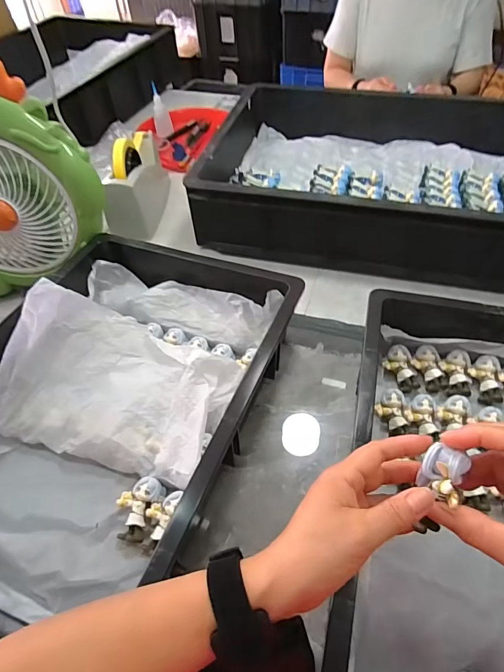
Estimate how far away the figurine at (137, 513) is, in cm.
40.2
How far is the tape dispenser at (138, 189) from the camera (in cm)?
71.7
